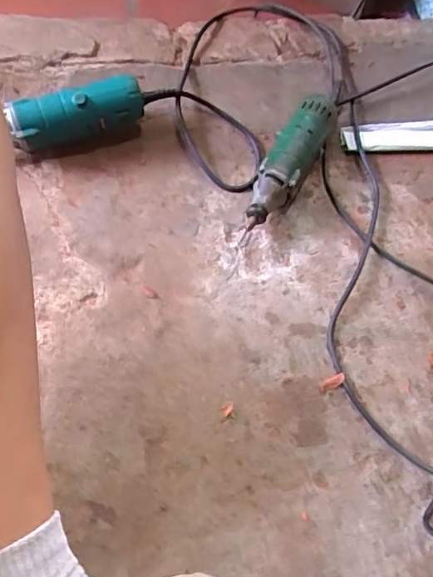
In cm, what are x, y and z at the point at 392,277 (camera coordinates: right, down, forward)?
(19.8, -1.2, 58.7)

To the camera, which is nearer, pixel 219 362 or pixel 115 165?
pixel 219 362

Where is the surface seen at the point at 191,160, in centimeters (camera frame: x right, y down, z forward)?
(-3.1, -15.8, 66.4)

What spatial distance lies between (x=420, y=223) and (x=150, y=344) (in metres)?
0.351

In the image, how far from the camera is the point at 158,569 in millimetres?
436

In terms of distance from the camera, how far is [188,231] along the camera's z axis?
0.610 meters

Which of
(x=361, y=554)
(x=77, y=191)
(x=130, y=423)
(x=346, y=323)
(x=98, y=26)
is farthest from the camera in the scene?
(x=98, y=26)

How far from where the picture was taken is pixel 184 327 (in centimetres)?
55.3

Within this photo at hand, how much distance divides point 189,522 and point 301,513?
0.101 meters

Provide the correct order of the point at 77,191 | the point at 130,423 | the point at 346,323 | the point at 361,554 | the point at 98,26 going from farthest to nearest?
1. the point at 98,26
2. the point at 77,191
3. the point at 346,323
4. the point at 130,423
5. the point at 361,554

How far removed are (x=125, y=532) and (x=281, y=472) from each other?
0.150 metres

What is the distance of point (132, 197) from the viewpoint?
2.081 feet

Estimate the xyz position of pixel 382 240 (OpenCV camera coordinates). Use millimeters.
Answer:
(194, -55, 614)

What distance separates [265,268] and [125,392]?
0.677 feet

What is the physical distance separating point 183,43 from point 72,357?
17.86 inches

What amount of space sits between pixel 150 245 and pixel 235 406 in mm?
206

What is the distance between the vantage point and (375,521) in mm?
462

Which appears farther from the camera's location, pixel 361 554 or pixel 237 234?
pixel 237 234

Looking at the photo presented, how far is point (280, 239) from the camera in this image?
0.611 m

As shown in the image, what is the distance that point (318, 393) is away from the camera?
0.520 m

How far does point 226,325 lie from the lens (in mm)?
556

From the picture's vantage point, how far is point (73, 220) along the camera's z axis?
1.998ft

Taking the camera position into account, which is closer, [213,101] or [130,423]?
[130,423]
